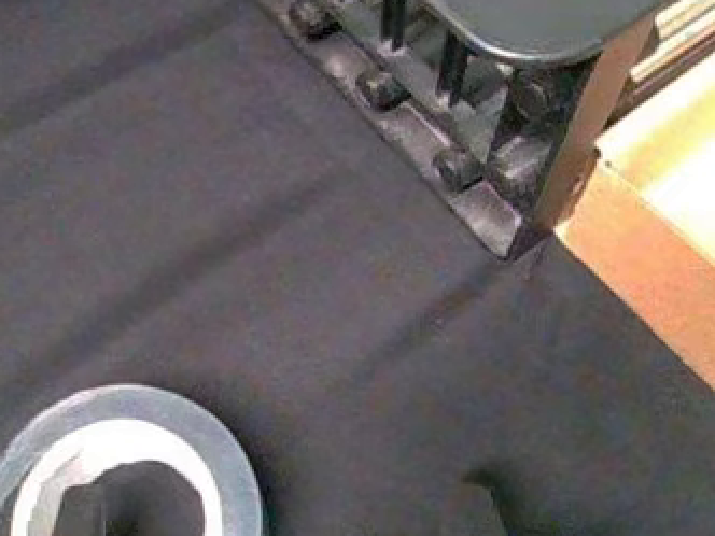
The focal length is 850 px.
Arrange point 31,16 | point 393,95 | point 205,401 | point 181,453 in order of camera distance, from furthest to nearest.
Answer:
point 31,16 > point 393,95 > point 205,401 > point 181,453

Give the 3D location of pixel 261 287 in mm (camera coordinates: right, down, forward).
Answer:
(-25, 5, 218)

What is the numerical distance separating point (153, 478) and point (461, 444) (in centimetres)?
7.2

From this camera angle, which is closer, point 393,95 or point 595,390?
point 595,390

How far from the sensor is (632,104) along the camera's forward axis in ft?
0.65

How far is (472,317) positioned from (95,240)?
10.1 centimetres

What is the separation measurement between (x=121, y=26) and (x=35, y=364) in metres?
0.11

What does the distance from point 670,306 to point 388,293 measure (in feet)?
0.21

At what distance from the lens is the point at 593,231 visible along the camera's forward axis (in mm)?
211

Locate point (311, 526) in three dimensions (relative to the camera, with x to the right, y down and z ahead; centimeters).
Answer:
(-1.1, 5.8, 19.2)

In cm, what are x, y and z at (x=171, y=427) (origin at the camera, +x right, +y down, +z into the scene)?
(-4.1, 3.5, 18.2)

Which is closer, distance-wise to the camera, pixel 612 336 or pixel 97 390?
pixel 97 390

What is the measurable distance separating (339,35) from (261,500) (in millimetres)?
138

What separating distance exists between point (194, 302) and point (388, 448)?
0.201ft

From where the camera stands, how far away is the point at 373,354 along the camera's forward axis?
210 mm

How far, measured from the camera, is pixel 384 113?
23.7 cm

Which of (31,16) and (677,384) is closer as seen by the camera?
(677,384)

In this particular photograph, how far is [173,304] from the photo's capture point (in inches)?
8.49

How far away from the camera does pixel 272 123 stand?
0.791ft

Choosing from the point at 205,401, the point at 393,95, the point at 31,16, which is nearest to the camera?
the point at 205,401

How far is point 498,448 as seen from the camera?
0.656ft

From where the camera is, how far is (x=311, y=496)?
19.5 centimetres

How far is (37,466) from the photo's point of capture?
0.18 m
